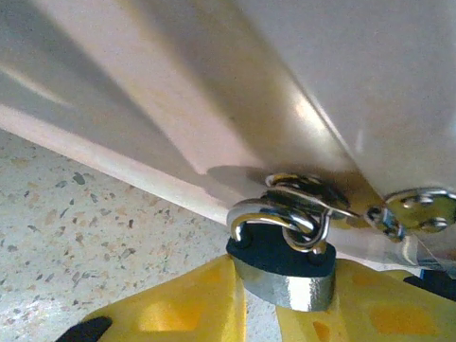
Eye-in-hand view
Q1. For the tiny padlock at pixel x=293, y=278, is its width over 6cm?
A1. nope

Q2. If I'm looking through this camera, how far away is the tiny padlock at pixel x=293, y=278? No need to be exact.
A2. I'd say 8cm.

